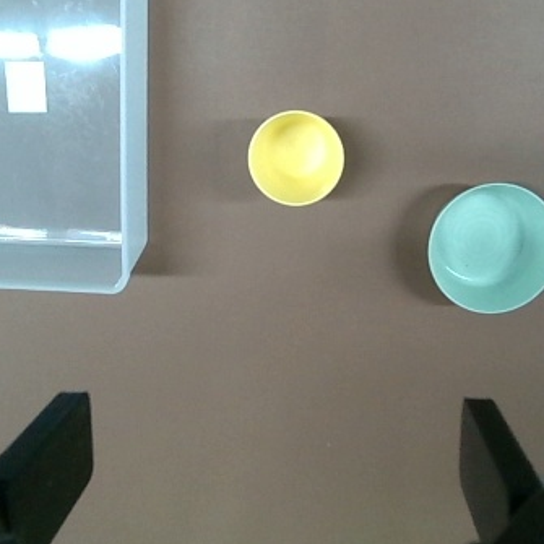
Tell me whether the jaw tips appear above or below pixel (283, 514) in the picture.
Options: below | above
above
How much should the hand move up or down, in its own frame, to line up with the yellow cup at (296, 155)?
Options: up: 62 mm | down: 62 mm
up: 62 mm
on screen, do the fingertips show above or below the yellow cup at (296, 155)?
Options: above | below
below
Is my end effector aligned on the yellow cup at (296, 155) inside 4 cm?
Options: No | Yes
No
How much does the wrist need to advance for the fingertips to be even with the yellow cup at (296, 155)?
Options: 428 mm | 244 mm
428 mm
